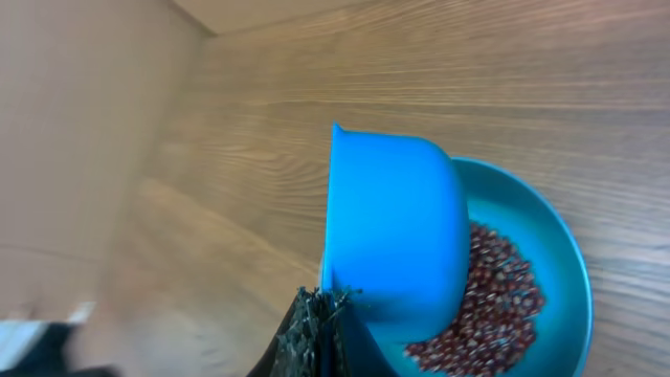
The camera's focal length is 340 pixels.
The distance between the camera and point 477,168 comes out to 0.211 meters.
Depth-wise, point 147,288 exceeds point 363,334 by 0.566 meters.
Point 187,209 sits 0.630 meters from the camera.
Comparing how far point 71,217 and point 306,168 are from the camera, the nearer is point 306,168.
Taking depth into account, point 477,168 and point 106,215 are 0.880 meters apart.
Looking through the camera, point 106,215 is about 0.814 meters away.
